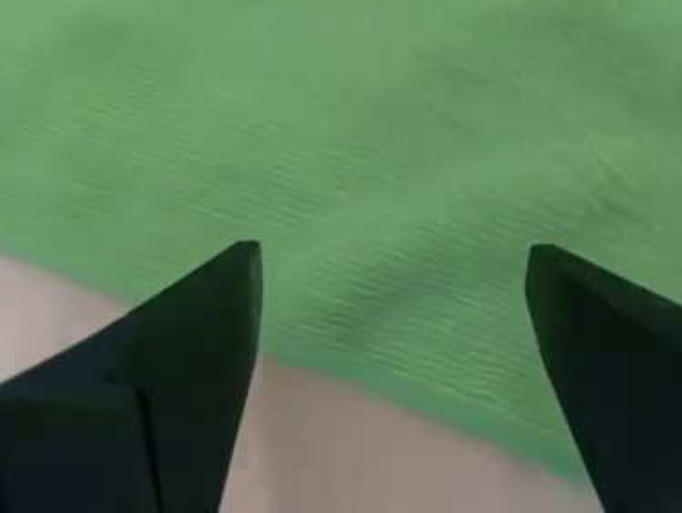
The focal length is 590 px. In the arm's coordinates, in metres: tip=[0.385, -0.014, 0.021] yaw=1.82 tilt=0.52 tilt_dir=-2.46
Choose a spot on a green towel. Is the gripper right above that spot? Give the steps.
Green towel: at (402, 64)
Spot straight below the gripper: (409, 279)
Error right in the picture ≈ -0.001 m
Error up in the picture ≈ 0.051 m
Picture right, in the arm's axes = (cos(yaw), sin(yaw)) = (cos(1.82), sin(1.82)) = (-0.247, 0.969)
Picture up, in the arm's axes = (-sin(yaw), cos(yaw)) = (-0.969, -0.247)
Move = error right × picture right + error up × picture up = -0.001 × (-0.247, 0.969) + 0.051 × (-0.969, -0.247) = (-0.049, -0.014) m
New position = tip + move = (0.385, -0.014) + (-0.049, -0.014) = (0.336, -0.028) m
Distance to move = √((-0.049)² + (-0.014)²) = 0.051 m
Lined up (within 0.02 m)? 0.051 ≥ 0.02, so no
